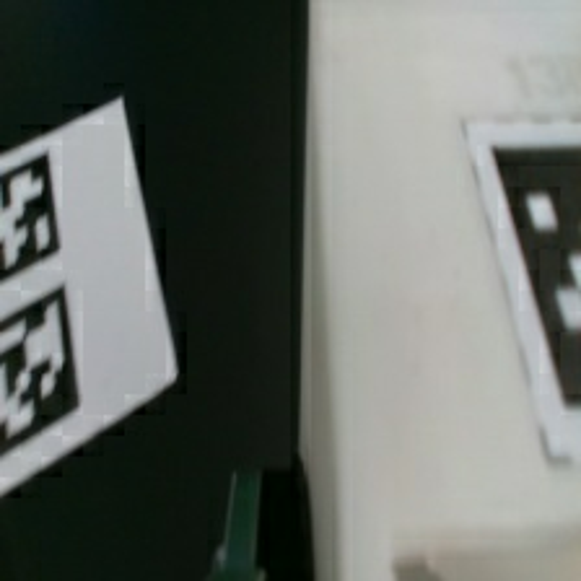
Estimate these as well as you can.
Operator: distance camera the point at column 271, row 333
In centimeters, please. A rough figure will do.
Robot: 24 centimeters.
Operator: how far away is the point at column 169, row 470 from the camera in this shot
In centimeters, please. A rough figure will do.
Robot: Depth: 21 centimeters.
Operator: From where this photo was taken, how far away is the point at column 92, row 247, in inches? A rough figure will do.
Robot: Roughly 10 inches.
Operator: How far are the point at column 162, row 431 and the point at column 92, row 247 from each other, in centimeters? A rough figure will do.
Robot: 8 centimeters
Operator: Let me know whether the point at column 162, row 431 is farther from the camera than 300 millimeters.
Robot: no
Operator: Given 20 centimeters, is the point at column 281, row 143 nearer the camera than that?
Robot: no
